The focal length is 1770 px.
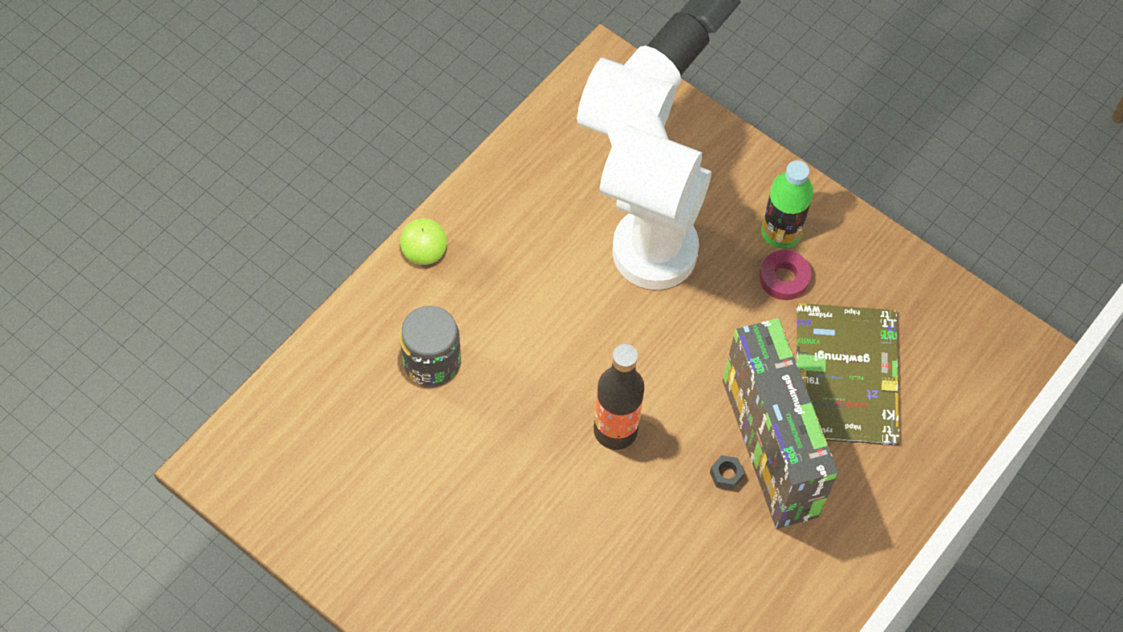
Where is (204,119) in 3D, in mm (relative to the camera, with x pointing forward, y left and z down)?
(3668, 741, -408)

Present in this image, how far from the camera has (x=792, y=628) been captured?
7.416ft

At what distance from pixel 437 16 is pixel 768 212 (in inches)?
60.23

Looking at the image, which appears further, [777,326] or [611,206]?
[611,206]

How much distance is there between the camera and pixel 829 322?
8.038ft

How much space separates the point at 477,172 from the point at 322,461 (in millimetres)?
493

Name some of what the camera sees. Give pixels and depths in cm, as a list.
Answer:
- box (778,423): 221.3 cm
- bottle (619,400): 223.3 cm

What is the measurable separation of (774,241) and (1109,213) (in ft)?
4.554

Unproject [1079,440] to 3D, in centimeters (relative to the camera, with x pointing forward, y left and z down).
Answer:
(338.7, -99.1, 23.9)

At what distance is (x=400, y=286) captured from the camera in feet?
8.101

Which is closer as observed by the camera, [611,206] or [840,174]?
[611,206]

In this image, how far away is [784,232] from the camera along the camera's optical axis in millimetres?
2470

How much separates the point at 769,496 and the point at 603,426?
23.5 cm

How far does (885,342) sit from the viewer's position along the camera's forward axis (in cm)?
243.7

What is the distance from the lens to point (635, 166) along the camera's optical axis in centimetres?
213.9

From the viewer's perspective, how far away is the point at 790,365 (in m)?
2.250

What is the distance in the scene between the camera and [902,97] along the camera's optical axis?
3734 mm

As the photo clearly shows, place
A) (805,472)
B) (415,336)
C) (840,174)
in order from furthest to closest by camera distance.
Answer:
(840,174)
(415,336)
(805,472)
